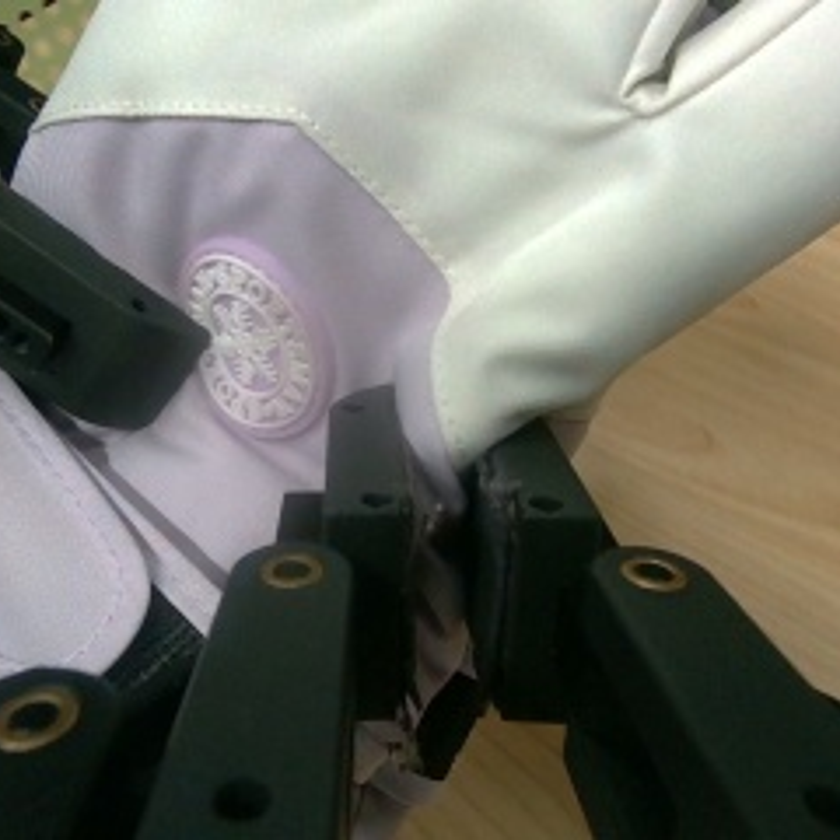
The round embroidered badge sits 0.10m from the camera.
